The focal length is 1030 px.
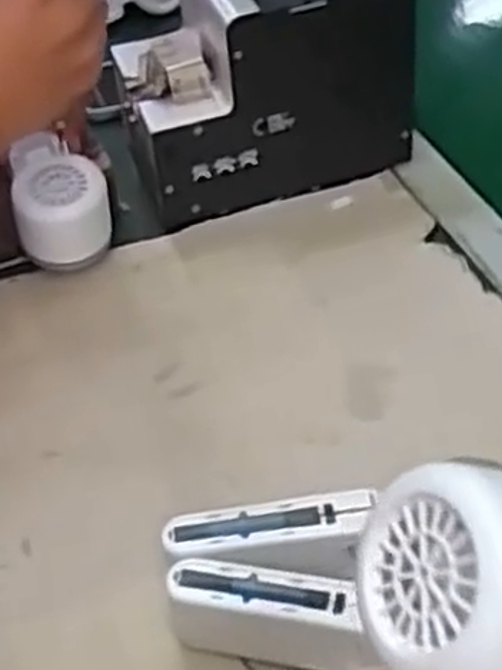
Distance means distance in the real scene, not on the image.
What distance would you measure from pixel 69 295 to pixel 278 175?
163mm

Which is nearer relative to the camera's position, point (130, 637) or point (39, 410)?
point (130, 637)

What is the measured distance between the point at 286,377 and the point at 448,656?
0.330 metres

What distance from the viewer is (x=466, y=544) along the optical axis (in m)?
0.265

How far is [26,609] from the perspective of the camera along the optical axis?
49.3 centimetres

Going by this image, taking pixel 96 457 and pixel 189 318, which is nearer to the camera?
pixel 96 457

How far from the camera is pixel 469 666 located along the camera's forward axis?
10.34 inches

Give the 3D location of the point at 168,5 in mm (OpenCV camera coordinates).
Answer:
(-74, -293, 894)

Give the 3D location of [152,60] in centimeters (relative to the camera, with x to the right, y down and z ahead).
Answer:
(-6.5, -17.9, 65.9)

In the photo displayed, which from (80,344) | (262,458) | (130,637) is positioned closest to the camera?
(130,637)

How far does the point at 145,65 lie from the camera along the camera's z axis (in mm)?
665

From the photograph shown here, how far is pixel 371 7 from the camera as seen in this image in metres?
0.622

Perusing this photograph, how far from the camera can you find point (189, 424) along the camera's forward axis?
1.900 feet

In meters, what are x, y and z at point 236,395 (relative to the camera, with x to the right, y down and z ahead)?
(-0.008, 0.034, 0.585)

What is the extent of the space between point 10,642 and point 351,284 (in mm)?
290

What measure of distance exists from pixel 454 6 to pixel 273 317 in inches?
58.24

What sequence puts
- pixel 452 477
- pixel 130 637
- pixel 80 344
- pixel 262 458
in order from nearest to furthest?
pixel 452 477 → pixel 130 637 → pixel 262 458 → pixel 80 344

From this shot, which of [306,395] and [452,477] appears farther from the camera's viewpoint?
[306,395]

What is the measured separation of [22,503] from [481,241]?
0.329 m

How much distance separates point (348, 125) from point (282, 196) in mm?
67

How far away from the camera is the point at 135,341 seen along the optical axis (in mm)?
616

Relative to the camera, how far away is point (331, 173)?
706 millimetres

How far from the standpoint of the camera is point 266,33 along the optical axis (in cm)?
61.5
